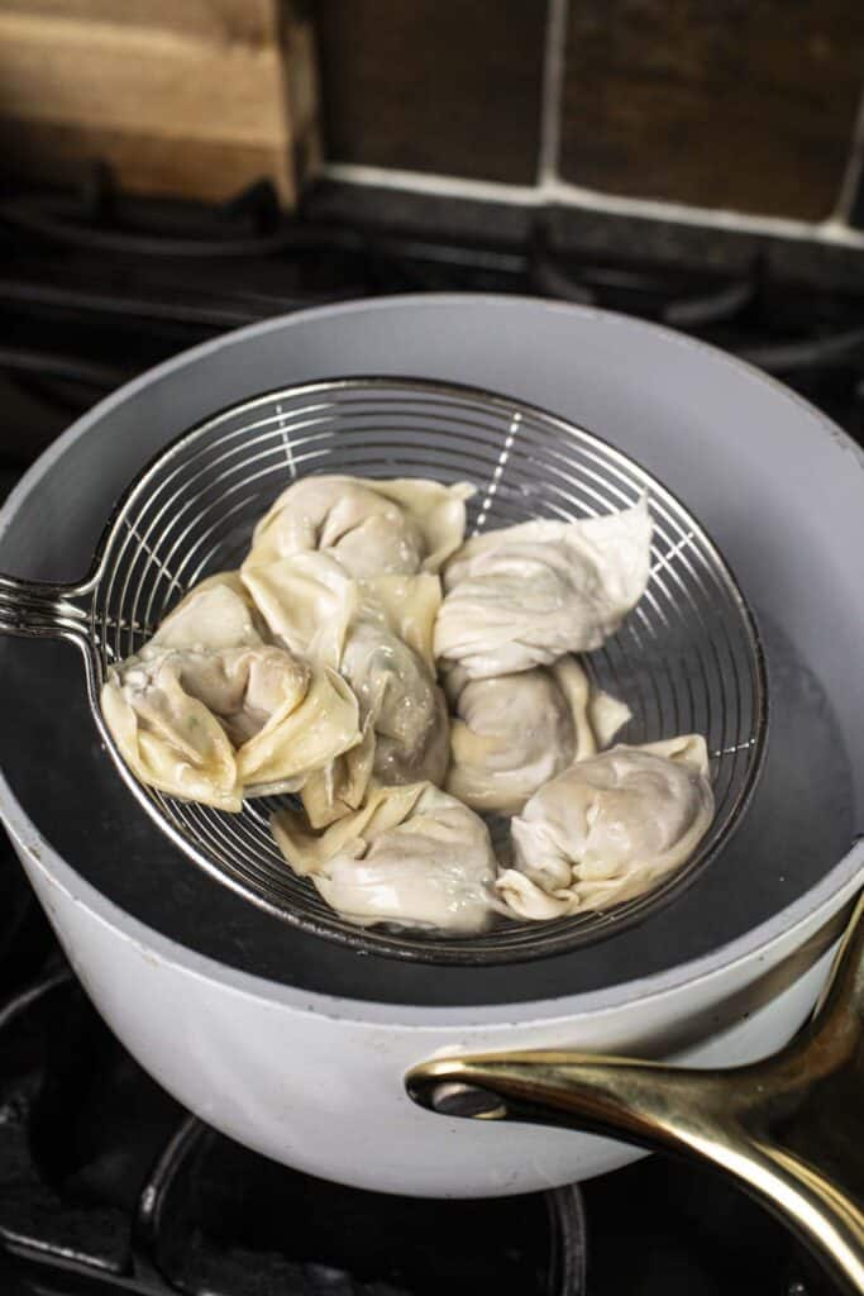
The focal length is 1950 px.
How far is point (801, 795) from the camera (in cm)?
43.1
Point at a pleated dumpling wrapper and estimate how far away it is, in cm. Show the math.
Pixel: (368, 666)
Edge pixels: (321, 552), (401, 784)
Apparent size = sqrt((401 - 321)**2 + (784 - 552)**2) = 245 px
Physical size ~ 5.1 cm
Distance from the camera = focal length * physical size / apparent size = 1950 * 5.1 / 245 = 40.6 cm
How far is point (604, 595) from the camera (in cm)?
42.7
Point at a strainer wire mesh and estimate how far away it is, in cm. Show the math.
Pixel: (516, 482)
Edge pixels: (122, 503), (764, 715)
Apparent size = sqrt((764 - 122)**2 + (715 - 503)**2) = 676 px
Physical size ~ 15.7 cm
Distance from the camera = focal length * physical size / apparent size = 1950 * 15.7 / 676 = 45.3 cm
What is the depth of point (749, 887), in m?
0.42
